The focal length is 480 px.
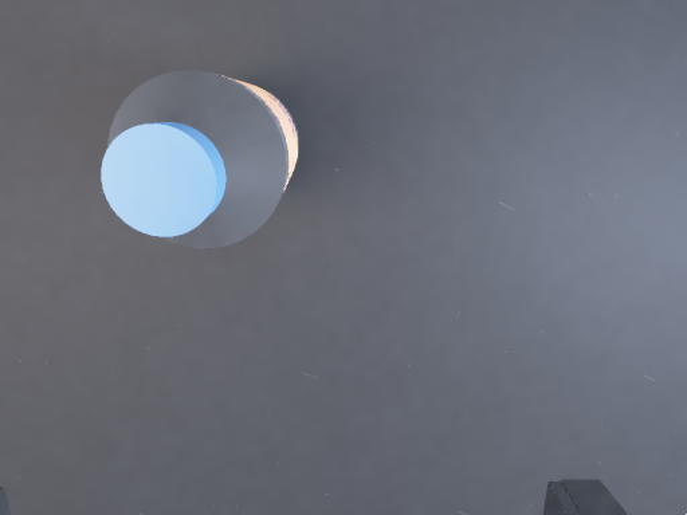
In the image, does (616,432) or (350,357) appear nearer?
(350,357)

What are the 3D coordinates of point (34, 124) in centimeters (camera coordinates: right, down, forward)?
(-16.1, -6.9, 24.8)

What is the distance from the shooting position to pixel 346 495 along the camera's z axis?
330mm

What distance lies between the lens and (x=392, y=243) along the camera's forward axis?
276 millimetres

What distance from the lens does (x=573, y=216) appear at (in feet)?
0.904

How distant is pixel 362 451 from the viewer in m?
0.319

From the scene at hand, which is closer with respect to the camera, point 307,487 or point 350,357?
point 350,357

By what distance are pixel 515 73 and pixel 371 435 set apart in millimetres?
236

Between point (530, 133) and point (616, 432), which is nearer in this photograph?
point (530, 133)

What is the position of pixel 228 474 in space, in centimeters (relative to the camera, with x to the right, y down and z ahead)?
(-7.7, 14.6, 32.0)

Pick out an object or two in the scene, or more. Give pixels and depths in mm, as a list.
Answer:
- bottle (188, 168): 125 mm

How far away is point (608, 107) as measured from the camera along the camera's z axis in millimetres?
258

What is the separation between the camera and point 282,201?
266 mm

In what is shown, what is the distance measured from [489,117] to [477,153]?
0.065ft

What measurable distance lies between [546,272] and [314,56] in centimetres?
18.1

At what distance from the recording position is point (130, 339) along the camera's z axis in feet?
0.942

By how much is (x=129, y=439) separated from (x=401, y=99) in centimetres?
26.9

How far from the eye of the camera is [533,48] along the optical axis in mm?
247
